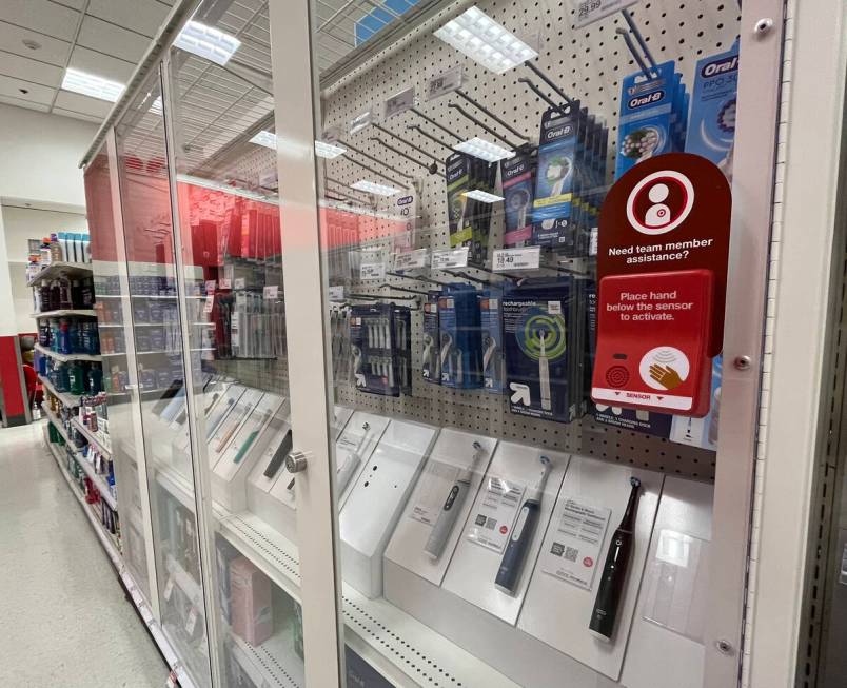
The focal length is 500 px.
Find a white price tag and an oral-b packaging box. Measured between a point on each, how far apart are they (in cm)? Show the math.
White price tag: at (576, 544), depth ~ 71.8 cm
Oral-b packaging box: at (556, 180), depth ~ 73.7 cm
Difference across the image ~ 53.2 cm
Depth difference = 73.7 - 71.8 = 1.9 cm
Distance = sqrt(difference across the image**2 + depth difference**2) = sqrt(53.2**2 + 1.9**2) = 53.2 cm
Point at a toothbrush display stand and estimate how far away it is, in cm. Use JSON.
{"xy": [434, 499], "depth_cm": 89.3}
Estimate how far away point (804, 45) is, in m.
0.354
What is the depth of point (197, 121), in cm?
125.5
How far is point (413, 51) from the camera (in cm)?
104.1
